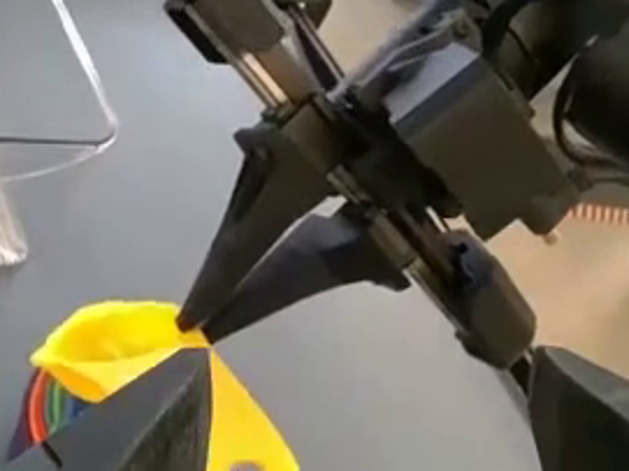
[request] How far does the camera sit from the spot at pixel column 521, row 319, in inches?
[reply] Approximately 11.2in
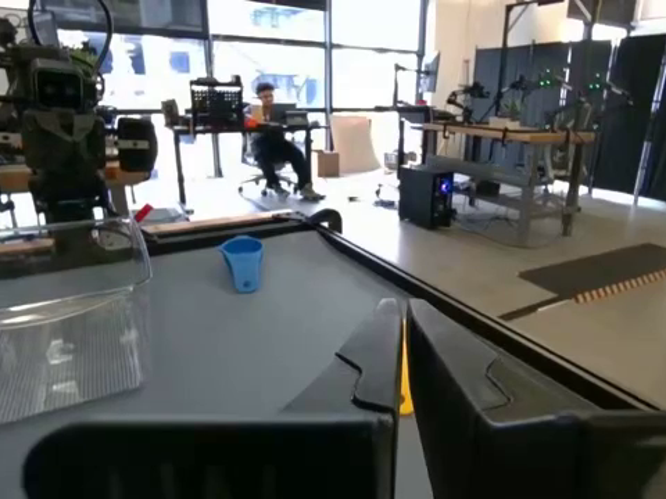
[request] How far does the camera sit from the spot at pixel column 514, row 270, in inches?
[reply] Approximately 109.7in
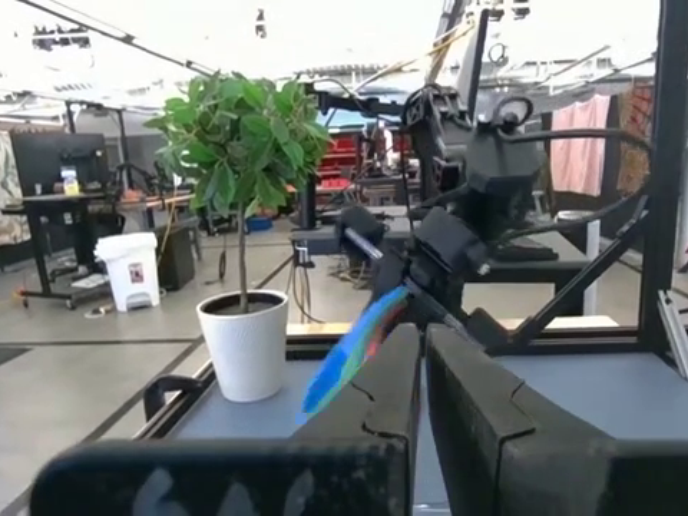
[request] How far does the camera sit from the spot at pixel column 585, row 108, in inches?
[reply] Approximately 186.4in
